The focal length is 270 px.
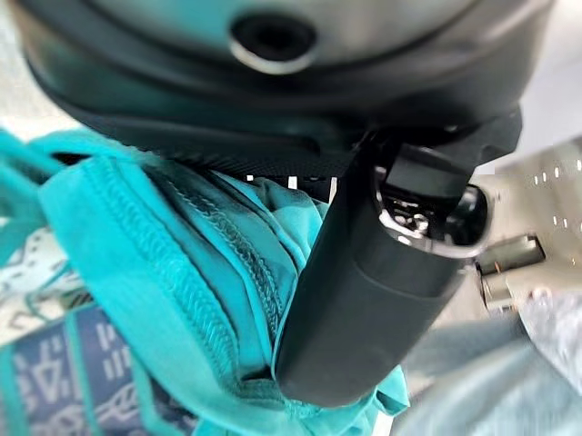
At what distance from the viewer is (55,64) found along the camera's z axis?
45mm

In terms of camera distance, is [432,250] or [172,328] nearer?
[432,250]

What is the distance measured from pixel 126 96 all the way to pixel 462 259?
69mm

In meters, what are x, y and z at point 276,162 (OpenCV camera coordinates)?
(-0.008, -0.018, 0.076)

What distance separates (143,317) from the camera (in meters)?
0.071

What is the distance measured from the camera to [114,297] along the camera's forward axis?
0.227 feet

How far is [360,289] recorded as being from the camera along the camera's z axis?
0.187ft

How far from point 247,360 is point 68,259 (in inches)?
2.11

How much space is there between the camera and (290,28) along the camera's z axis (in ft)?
0.129

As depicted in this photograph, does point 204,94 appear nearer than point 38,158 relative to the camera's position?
Yes

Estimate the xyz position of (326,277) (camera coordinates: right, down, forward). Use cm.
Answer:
(0.5, 1.1, 6.1)

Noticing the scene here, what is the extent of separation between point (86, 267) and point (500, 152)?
0.103m

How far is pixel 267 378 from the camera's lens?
81 millimetres

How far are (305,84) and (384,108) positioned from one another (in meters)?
0.017

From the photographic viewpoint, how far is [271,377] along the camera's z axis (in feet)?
0.261

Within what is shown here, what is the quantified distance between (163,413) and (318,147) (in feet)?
0.272

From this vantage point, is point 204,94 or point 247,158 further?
point 247,158

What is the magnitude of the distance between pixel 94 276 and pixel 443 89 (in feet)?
0.287

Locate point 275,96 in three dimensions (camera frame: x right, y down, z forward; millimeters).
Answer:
(-5, -25, 52)

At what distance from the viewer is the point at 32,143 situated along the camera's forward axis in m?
0.073

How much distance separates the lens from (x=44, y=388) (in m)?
0.063
